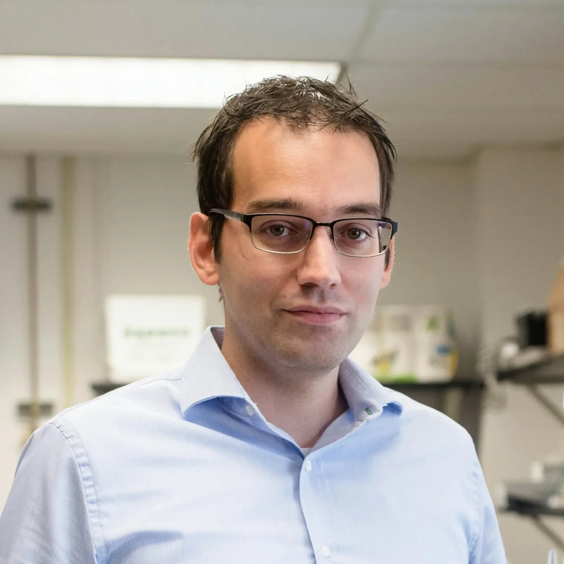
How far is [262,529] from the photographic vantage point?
3.05 ft

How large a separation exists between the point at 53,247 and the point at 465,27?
81.9 inches

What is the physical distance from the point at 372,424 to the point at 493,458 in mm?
2390

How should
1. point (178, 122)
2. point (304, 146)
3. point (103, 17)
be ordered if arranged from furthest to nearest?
point (178, 122) → point (103, 17) → point (304, 146)

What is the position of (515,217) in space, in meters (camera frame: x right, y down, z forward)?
(1.10, -0.30, 3.44)

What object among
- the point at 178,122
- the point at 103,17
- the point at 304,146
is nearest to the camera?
the point at 304,146

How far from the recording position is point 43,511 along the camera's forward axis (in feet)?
2.97

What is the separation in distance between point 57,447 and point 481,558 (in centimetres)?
66

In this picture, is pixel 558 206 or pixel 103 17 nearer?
pixel 103 17

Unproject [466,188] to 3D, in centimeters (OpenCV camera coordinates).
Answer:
(92, -46, 364)

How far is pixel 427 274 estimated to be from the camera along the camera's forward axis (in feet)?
11.7

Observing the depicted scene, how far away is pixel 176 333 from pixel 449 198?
1501 mm

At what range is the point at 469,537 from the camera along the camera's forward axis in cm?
109

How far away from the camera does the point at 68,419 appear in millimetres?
966

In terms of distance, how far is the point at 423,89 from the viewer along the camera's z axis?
114 inches

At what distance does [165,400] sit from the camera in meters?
1.05

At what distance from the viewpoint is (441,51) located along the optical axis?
259 centimetres

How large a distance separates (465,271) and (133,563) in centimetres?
293

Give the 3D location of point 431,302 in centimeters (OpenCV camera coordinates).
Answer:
(73, 10, 356)

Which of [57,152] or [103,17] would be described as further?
[57,152]

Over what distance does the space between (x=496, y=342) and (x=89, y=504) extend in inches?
108

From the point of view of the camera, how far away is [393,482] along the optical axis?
1.05 m

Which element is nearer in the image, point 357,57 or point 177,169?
point 357,57
